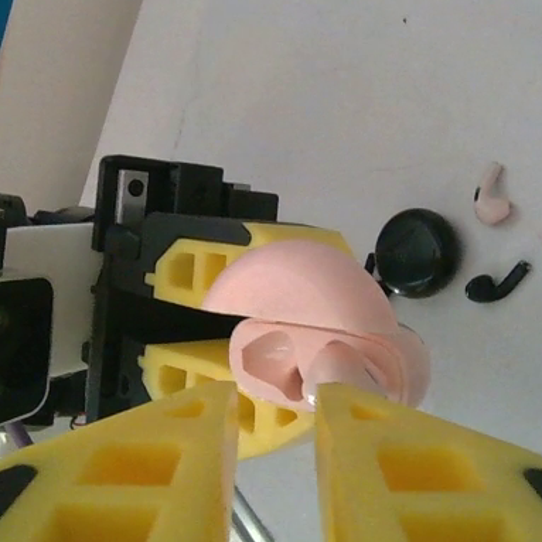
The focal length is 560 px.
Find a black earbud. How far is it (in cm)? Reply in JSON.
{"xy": [480, 289], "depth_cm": 27.1}
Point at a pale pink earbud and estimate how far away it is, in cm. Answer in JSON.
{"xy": [493, 208], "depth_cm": 27.6}
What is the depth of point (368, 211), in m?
0.350
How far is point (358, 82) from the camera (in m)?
0.375
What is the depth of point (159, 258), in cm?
16.9
